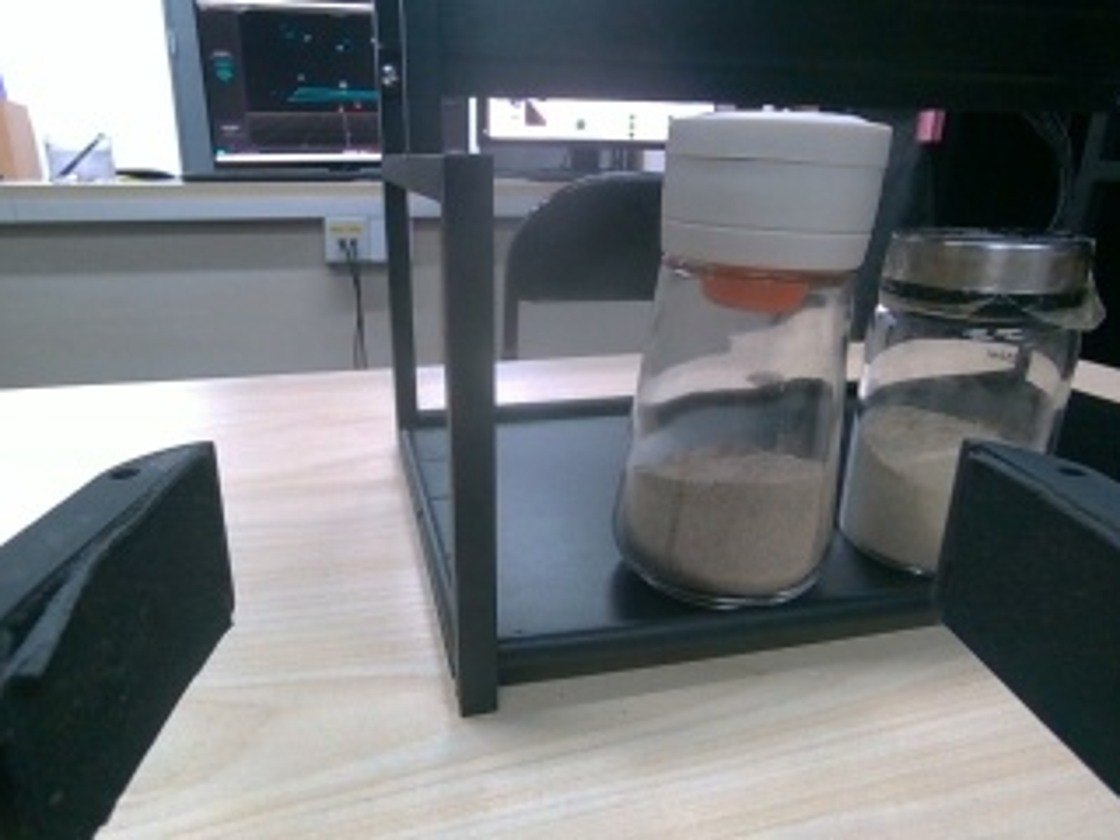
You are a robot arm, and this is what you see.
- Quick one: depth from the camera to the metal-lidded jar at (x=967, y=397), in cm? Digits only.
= 25.8
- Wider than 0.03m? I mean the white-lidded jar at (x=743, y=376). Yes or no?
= Yes.
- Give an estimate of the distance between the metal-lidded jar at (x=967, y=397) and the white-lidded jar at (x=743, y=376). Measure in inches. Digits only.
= 3.6
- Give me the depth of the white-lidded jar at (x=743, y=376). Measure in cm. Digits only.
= 22.7
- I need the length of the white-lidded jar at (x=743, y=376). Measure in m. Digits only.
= 0.146
